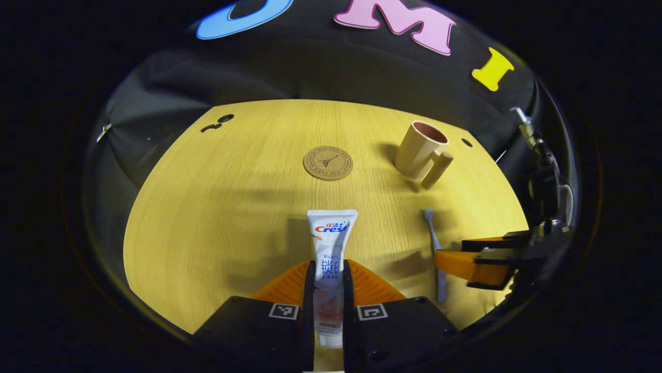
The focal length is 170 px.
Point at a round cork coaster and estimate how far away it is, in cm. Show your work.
Pixel: (328, 163)
Edge pixels: (303, 163), (352, 163)
Size in pixels = 352 − 303 = 49 px
True size ≈ 9.2 cm
Depth = focal length × true size ÷ size in pixels = 170 × 9.2 ÷ 49 = 31.9 cm
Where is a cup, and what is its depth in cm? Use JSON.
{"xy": [421, 150], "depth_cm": 24.5}
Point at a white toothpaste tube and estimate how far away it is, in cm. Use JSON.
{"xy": [331, 233], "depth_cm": 13.8}
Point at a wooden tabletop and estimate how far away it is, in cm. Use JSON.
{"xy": [217, 207], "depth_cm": 21.0}
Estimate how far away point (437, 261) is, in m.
0.18
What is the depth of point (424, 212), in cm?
25.1
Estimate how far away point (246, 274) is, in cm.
15.9
